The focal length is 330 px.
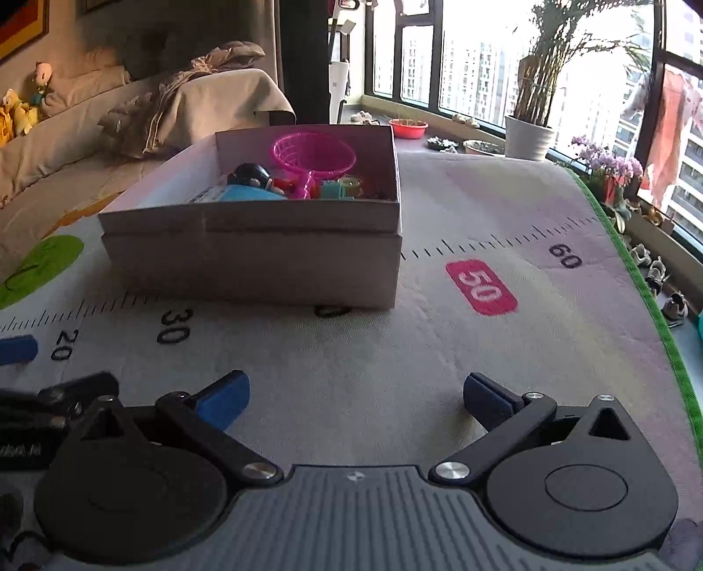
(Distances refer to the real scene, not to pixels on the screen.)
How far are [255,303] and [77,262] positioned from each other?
223 millimetres

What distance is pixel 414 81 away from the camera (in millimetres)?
2791

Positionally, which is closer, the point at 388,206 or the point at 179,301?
the point at 388,206

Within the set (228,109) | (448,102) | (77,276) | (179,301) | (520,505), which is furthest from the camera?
(448,102)

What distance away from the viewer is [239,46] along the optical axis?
78.1 centimetres

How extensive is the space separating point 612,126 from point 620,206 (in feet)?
1.88

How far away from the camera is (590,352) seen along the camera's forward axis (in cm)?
16.2

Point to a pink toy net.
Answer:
[314, 153]

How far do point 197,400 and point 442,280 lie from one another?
0.17 metres

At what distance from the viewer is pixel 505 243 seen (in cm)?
25.0

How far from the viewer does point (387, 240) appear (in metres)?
0.16

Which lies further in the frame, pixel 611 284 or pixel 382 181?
pixel 382 181

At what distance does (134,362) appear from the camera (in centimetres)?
15.7

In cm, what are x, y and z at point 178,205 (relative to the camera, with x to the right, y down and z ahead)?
(-9.6, -4.9, 15.3)

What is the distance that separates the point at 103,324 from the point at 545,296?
30.9 centimetres

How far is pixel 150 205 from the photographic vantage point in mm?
198

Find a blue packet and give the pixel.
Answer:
[250,193]

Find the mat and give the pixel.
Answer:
(483,351)

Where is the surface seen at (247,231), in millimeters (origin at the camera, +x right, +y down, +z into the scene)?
(-56, -34, 159)

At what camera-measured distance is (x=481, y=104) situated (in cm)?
223.7
